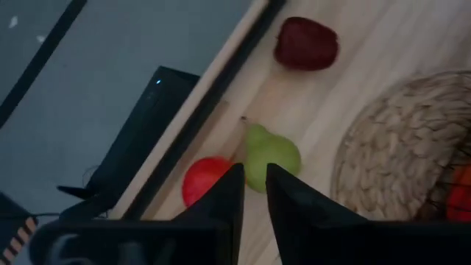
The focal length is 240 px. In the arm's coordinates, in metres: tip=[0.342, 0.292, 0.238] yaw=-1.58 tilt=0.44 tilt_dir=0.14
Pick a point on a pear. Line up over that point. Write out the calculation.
Pear: at (271, 156)
Going straight down, the gripper lands at: (256, 163)
Error right in the image: about 0.017 m
Error up in the image: about 0.008 m
Image right, in the arm's axes = (cos(yaw), sin(yaw)) = (cos(-1.58), sin(-1.58)) = (-0.009, -1.000)
Image up, in the arm's axes = (-sin(yaw), cos(yaw)) = (1.000, -0.009)
Move = error right * image right + error up * image up = 0.017 * (-0.009, -1.000) + 0.008 * (1.000, -0.009) = (0.008, -0.017) m
Target = tip + move = (0.342, 0.292) + (0.008, -0.017) = (0.350, 0.275) m
Distance to move = sqrt(0.008^2 + (-0.017)^2) = 0.019 m
Lined up to begin with (within 0.02 m)? 0.019 < 0.02, so yes
